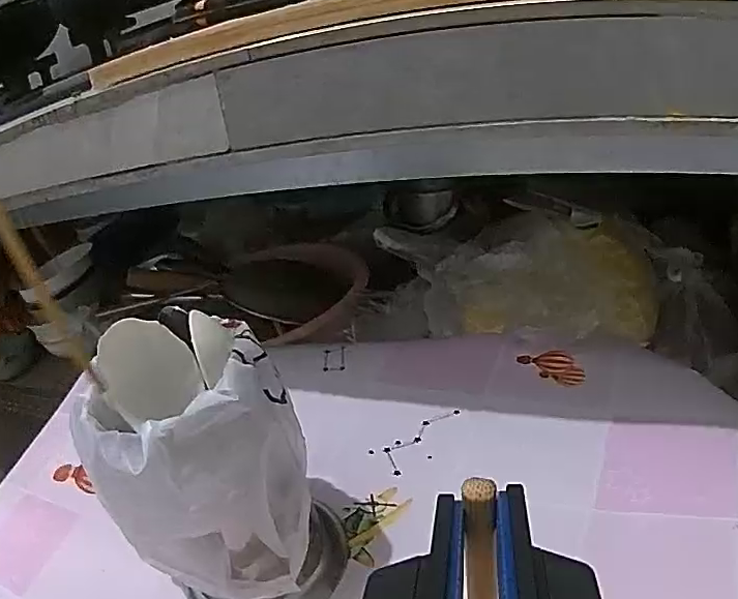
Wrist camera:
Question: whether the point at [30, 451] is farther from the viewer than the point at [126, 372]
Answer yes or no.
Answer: Yes

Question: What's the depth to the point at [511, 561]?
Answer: 9.2 cm

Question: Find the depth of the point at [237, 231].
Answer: 95.0 cm

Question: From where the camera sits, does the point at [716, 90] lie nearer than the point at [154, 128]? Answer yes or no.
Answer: Yes

